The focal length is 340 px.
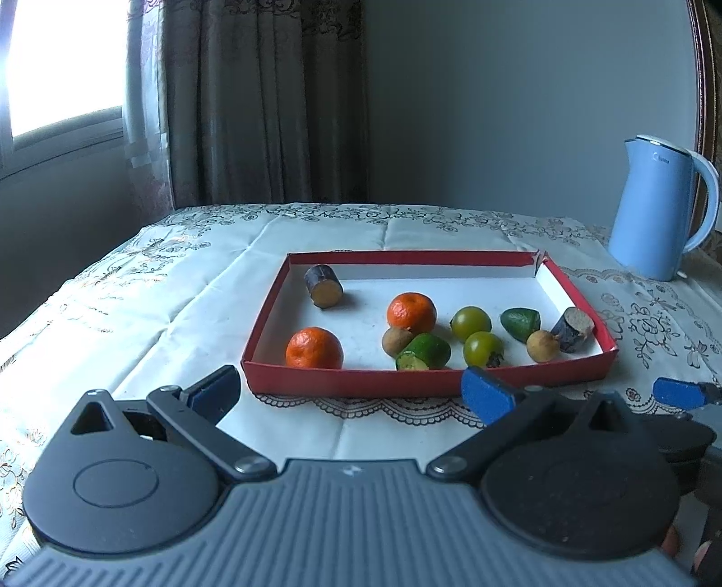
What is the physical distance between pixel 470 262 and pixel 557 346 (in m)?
0.161

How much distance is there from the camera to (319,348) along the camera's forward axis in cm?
24.3

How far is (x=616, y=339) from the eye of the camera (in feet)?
0.917

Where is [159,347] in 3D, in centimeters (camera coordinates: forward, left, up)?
(28.8, 18.9, -5.9)

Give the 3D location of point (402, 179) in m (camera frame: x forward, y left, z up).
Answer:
(1.269, -0.197, 0.428)

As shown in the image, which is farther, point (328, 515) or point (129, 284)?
point (129, 284)

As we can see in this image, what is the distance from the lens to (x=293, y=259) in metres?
0.385

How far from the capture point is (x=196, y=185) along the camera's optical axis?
2.435 feet

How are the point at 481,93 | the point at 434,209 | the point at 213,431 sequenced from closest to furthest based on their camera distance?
the point at 213,431 → the point at 434,209 → the point at 481,93

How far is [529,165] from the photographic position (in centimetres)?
99.7

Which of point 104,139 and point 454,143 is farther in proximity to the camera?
point 454,143

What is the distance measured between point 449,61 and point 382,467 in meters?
1.287

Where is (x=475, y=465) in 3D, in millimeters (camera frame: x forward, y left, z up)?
(60, -26, -37)

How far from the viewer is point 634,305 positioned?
332 mm

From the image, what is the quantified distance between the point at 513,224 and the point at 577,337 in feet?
1.213

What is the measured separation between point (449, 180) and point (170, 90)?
3.202 ft

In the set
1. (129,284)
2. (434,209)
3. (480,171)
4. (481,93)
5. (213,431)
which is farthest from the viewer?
(480,171)

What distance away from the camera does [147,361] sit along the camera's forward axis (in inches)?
10.61

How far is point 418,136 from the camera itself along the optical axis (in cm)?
115.7

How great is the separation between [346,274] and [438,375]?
0.645 feet

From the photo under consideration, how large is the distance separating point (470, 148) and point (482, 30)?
0.462 meters

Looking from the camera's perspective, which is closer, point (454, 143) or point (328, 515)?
point (328, 515)

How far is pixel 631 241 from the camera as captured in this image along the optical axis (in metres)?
0.415
